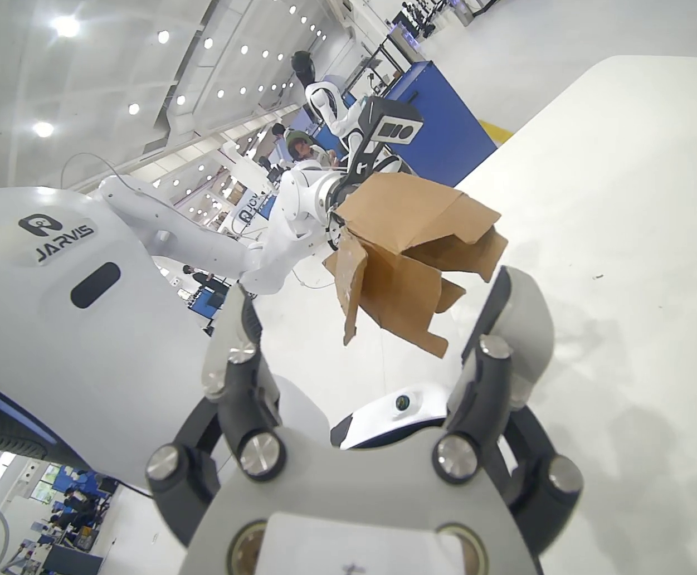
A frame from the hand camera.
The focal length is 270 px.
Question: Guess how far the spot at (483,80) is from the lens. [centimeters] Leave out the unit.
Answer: 264.0

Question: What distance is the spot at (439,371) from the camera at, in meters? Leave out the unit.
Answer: 1.332

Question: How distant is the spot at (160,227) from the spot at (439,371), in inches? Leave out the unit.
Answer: 50.6

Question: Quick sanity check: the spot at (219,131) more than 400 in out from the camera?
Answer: no

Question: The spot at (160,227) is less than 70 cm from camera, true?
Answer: yes

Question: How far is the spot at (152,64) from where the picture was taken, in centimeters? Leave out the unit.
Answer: 410.3

